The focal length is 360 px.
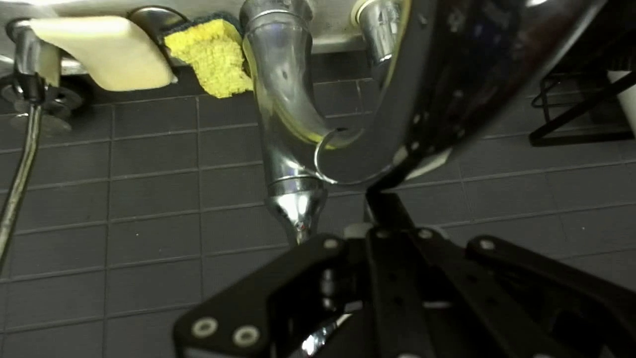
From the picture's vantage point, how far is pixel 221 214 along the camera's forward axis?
39.6 cm

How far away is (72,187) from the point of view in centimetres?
40.0

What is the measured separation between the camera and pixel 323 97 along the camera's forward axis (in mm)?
442

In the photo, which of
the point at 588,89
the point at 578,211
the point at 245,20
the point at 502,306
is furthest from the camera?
the point at 588,89

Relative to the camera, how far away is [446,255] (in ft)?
0.358

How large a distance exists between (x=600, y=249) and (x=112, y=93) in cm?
58.2

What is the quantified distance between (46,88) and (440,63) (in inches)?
13.06

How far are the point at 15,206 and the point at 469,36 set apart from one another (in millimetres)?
289

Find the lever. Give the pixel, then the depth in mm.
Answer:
(299, 211), 266 mm

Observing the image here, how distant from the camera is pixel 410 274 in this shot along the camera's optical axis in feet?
0.320

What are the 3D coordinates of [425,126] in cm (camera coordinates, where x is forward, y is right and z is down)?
(10.1, 2.9, -1.5)

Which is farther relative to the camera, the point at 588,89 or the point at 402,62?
the point at 588,89

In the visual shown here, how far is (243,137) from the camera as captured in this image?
0.421 m

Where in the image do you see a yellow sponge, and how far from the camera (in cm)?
[211, 57], 33.7 cm

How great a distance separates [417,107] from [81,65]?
0.374m

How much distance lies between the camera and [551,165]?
0.427 meters

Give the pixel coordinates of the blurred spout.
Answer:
(472, 65)

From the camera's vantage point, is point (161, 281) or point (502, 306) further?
point (161, 281)

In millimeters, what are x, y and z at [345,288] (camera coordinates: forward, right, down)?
(123, 9, 37)

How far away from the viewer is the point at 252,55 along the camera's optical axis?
0.970 feet
